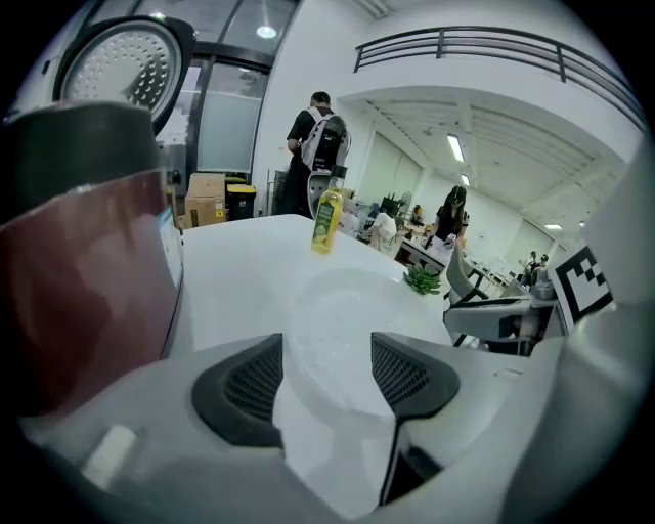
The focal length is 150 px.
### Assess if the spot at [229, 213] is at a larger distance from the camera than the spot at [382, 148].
nope

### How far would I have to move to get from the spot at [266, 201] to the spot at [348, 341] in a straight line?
about 2.23 m

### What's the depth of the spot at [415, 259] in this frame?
about 1.81 m

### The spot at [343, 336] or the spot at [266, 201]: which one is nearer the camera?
the spot at [343, 336]

